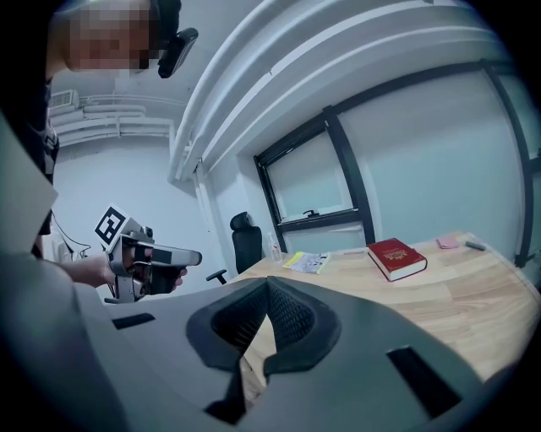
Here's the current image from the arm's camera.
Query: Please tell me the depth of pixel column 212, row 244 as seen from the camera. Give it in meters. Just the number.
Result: 1.670
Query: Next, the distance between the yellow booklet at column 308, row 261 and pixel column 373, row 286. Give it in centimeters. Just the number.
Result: 39.8
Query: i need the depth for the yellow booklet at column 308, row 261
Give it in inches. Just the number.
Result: 28.6
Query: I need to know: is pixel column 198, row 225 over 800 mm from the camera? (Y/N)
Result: Y.
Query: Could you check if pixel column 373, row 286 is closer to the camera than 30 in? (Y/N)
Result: Y.
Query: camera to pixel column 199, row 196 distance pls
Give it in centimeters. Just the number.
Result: 164.9
